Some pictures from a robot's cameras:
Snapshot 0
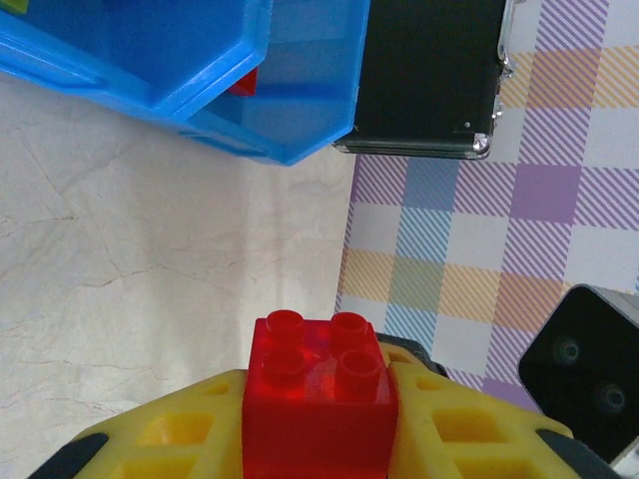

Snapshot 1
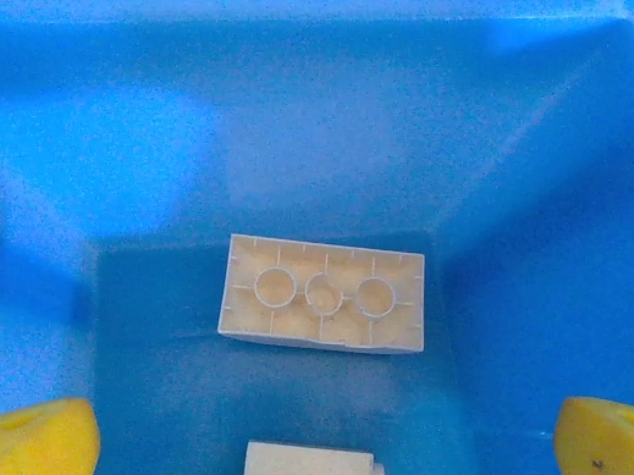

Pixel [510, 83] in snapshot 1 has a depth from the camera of 5 in.
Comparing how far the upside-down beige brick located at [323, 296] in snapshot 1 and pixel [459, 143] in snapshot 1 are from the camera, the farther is the upside-down beige brick located at [323, 296] in snapshot 1.
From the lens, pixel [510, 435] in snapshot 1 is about 6 in away.
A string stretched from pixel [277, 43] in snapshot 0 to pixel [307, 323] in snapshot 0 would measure 14 in.
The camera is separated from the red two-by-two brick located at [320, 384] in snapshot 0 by 3 in.
